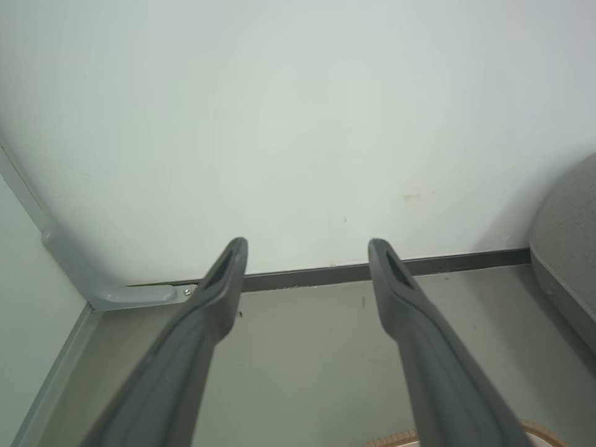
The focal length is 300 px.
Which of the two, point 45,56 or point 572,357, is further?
point 572,357

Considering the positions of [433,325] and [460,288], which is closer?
[433,325]

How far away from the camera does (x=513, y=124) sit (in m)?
0.474

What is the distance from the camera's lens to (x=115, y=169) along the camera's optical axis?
19.52 inches

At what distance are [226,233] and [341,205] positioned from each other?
225mm

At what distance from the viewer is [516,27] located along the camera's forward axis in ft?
1.281

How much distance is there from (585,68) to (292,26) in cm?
43.6

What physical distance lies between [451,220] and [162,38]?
22.45 inches

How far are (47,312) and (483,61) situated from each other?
2.541 feet

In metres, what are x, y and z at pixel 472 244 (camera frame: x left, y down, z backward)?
(-0.382, 0.046, -0.636)

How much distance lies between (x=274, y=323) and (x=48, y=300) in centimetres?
39.1

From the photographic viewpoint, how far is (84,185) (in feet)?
1.674

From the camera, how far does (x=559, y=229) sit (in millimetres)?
505

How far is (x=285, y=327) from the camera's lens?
59.7 centimetres

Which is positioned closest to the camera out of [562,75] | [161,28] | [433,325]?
[433,325]

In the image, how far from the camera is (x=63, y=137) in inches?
18.18

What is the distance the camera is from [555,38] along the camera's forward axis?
39.8 cm

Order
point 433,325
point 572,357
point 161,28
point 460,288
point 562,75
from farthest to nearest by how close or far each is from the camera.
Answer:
point 460,288
point 572,357
point 562,75
point 161,28
point 433,325

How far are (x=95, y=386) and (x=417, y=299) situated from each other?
0.646 m

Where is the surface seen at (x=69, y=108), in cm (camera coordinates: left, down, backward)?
(32.2, -16.2, -43.8)

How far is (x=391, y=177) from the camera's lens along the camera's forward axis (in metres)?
0.527

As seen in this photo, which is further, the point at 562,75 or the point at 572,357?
the point at 572,357

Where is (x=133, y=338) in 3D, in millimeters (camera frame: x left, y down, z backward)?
(323, 227, -598)
